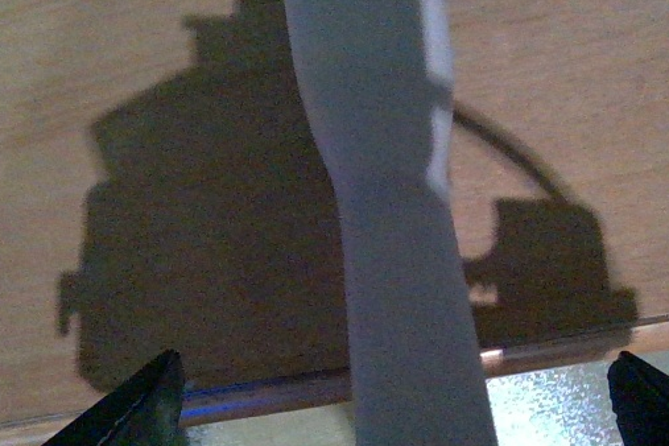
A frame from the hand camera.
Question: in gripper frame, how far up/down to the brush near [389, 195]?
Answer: Move the gripper 1.0 in up.

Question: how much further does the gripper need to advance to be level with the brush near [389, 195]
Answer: Close to 1.1 in.

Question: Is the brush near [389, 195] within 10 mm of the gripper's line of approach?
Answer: Nope.

